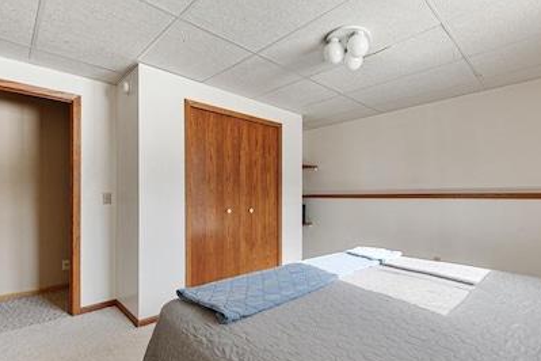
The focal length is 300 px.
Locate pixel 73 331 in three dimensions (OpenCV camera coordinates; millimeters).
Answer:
(-1545, 1221, 2515)

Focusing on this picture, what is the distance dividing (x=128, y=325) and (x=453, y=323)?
8.30 feet

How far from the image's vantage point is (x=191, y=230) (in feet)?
9.64

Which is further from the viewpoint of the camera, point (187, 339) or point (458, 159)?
point (458, 159)

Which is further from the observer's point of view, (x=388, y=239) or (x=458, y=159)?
(x=388, y=239)

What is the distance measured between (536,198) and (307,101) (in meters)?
2.49

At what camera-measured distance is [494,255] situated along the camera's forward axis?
2.75m

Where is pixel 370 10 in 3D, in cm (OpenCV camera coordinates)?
(62, -102, 177)

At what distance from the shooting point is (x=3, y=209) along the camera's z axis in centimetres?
341

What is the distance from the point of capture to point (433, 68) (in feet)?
8.16

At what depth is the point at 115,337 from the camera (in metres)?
2.40

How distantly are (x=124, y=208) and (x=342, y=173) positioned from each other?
9.31ft

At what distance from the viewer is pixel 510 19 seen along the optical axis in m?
1.76

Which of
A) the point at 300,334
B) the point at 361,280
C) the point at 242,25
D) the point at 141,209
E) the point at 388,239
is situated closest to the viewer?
the point at 300,334

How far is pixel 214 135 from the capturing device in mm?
3184

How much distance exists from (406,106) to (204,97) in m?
2.35

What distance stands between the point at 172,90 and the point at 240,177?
112 cm

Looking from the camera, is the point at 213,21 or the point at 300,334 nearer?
the point at 300,334

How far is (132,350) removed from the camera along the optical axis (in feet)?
7.17

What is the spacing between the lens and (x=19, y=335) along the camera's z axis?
2.47m

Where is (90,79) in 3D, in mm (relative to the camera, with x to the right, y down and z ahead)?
(-1651, -933, 3012)

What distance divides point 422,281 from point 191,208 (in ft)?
6.99

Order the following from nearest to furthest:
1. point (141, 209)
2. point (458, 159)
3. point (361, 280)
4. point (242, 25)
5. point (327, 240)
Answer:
point (361, 280) → point (242, 25) → point (141, 209) → point (458, 159) → point (327, 240)
